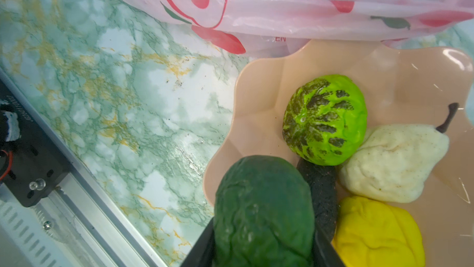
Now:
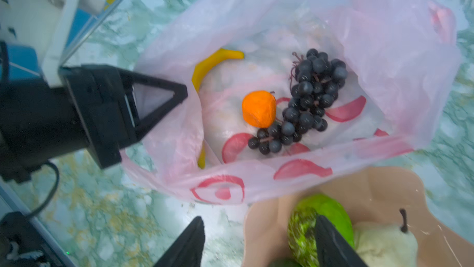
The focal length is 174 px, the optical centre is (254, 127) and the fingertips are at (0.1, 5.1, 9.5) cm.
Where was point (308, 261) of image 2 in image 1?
[305, 137]
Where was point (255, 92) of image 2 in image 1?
out of view
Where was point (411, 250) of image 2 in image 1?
[437, 153]
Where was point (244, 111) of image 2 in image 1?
out of view
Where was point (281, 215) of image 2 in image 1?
[282, 96]
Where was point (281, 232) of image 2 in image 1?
[277, 122]
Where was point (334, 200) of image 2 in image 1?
[350, 79]
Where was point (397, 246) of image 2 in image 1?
[421, 144]
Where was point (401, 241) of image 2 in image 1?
[430, 140]
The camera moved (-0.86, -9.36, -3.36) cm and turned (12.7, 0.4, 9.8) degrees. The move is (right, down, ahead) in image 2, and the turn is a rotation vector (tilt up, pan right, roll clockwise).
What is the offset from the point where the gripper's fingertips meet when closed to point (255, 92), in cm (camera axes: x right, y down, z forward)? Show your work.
Same point in image 1: out of view, so can't triangulate
Depth ~ 23.5 cm
Right of the camera ~ 0.1 cm
Down from the camera ~ -4.4 cm
Offset = (right, down, depth) - fingertips = (0.1, -4.4, 23.5) - (0.1, 5.1, 9.5) = (0.0, -9.5, 14.0) cm
Between the fingers? no
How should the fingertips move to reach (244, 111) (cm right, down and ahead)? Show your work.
Same point in image 1: out of view, so can't triangulate
Depth ~ 24.1 cm
Right of the camera = (x - centre x) * depth / focal length = (244 - 254) * 24.1 / 174 = -1.4 cm
Down from the camera = (y - centre y) * depth / focal length = (111 - 127) * 24.1 / 174 = -2.2 cm
Offset = (right, down, depth) - fingertips = (-1.4, -2.2, 24.1) - (0.1, 5.1, 9.5) = (-1.5, -7.3, 14.6) cm
Between the fingers? no
